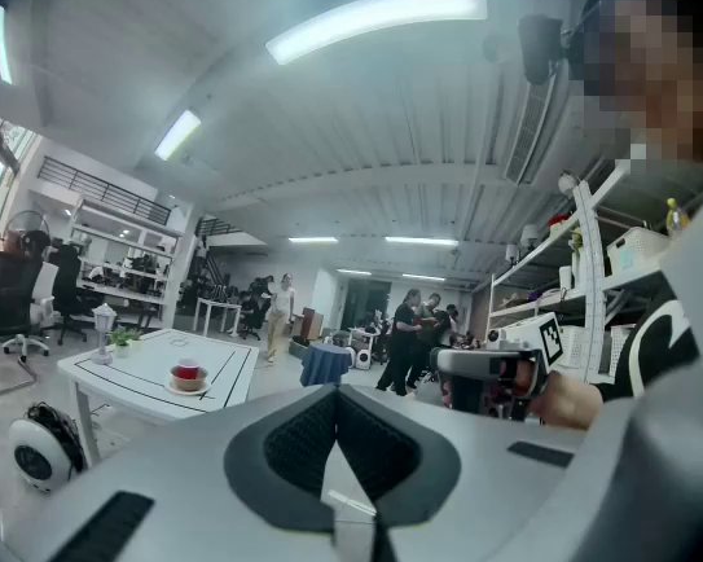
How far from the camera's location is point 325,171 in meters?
2.518

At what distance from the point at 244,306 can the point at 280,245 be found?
6.141ft

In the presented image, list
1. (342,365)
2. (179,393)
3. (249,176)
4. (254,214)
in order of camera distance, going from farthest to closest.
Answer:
(254,214)
(249,176)
(342,365)
(179,393)

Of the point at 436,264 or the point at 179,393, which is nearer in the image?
the point at 179,393

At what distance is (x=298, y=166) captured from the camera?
8.054 feet

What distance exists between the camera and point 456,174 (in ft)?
6.419

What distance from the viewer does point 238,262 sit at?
16.841 feet

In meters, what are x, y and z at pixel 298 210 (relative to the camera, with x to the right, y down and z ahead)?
(-1.004, -1.373, 3.584)

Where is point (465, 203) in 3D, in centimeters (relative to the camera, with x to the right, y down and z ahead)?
(167.5, -113.4, 261.1)

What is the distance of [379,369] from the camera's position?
3962mm

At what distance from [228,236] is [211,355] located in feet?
17.457

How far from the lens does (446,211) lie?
2923mm

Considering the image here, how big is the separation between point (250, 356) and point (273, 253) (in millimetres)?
4830

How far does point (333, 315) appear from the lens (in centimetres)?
517.0

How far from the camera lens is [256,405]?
0.071 meters

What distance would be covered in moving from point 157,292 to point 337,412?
4742 millimetres

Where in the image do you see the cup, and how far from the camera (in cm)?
(187, 373), 41.9 cm

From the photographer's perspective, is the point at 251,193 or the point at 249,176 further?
the point at 251,193
